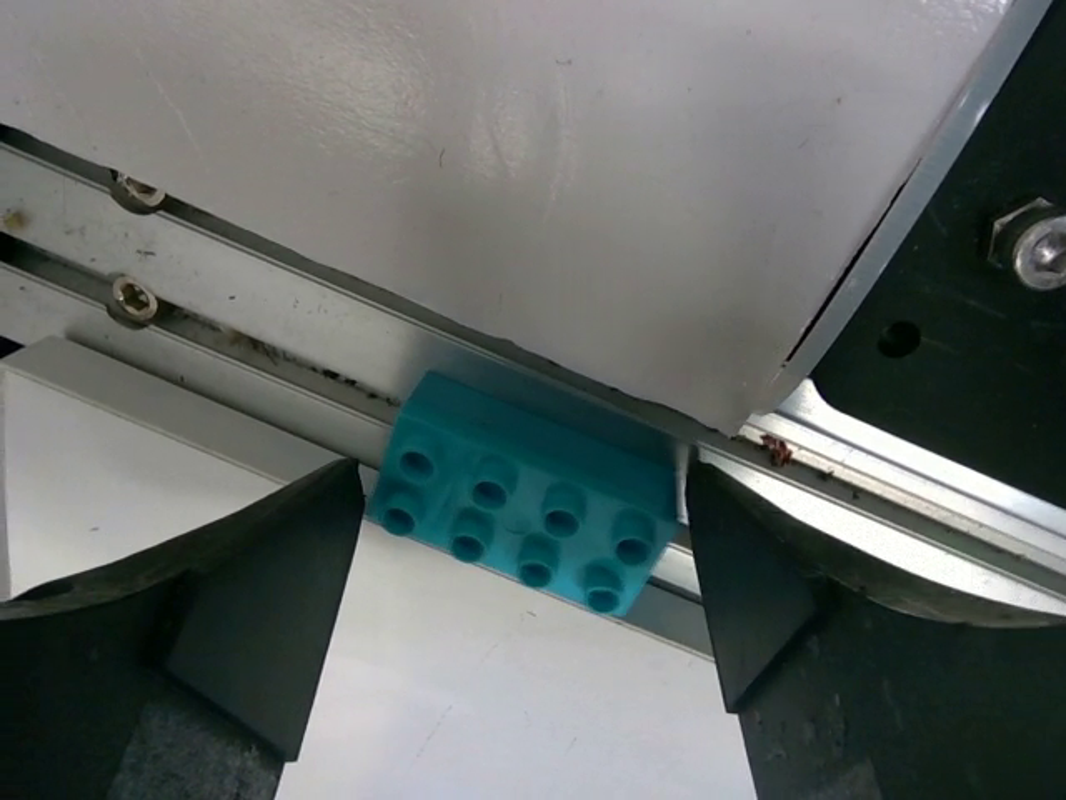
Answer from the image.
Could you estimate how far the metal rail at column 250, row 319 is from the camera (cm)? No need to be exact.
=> 15 cm
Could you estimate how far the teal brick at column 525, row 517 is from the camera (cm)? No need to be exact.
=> 14 cm
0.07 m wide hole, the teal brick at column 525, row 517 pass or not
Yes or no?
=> yes
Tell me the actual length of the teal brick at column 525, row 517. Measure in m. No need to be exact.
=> 0.06 m
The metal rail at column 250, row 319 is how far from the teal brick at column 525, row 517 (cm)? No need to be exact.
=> 8 cm
